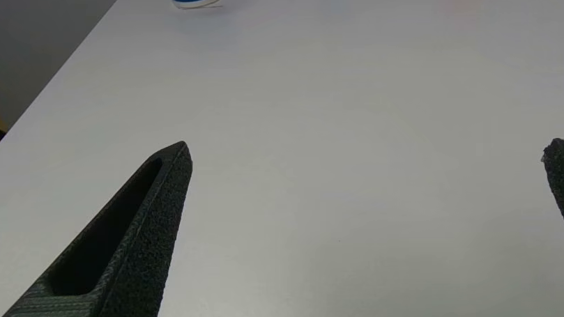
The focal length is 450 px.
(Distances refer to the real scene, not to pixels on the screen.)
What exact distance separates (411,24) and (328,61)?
0.098 m

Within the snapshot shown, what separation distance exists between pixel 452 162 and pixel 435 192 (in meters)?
0.029

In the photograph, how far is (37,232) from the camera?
30.7cm

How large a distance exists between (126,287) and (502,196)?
0.237m

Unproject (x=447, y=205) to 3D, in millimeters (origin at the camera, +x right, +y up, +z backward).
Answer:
(100, -28, -261)

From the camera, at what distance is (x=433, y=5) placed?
445 mm

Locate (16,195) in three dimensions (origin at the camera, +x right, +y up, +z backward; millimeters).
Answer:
(-184, -26, -338)

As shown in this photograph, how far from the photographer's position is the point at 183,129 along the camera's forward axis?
361 millimetres

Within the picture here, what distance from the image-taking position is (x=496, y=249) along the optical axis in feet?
0.764

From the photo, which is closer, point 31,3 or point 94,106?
point 94,106

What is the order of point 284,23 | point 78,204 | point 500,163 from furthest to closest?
point 284,23, point 78,204, point 500,163

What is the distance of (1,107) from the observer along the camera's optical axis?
41.24 inches

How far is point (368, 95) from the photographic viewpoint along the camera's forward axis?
35.4 centimetres

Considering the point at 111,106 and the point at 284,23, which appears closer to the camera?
the point at 111,106

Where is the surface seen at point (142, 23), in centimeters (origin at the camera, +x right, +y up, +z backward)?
(-15.0, 14.8, -51.7)

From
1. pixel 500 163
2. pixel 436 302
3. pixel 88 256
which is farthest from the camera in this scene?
pixel 500 163

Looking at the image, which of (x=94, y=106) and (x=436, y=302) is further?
(x=94, y=106)

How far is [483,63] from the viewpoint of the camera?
360 mm

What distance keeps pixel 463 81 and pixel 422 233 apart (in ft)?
0.517

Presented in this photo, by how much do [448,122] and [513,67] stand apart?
0.093 meters

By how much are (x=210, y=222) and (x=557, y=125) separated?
0.799 ft

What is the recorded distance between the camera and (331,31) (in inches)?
17.24

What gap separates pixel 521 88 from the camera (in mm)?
329
